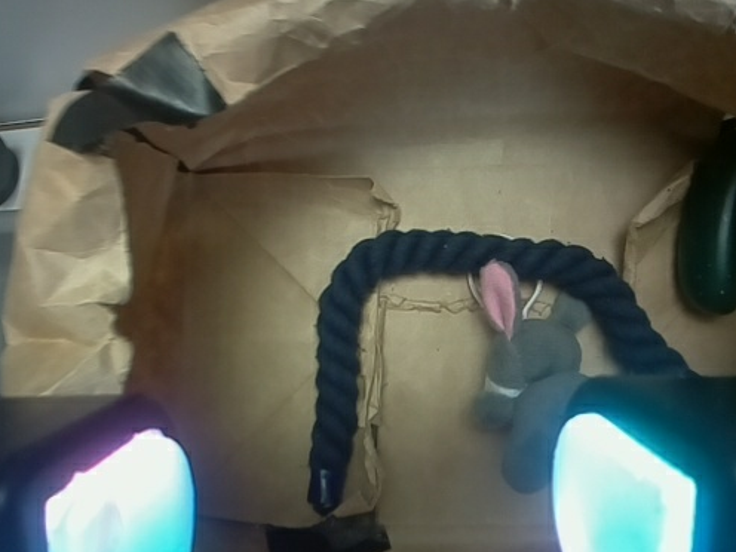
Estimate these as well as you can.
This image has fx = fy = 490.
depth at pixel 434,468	20.9cm
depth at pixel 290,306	21.8cm
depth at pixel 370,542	20.2cm
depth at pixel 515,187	21.5cm
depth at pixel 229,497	21.1cm
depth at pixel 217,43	11.6cm
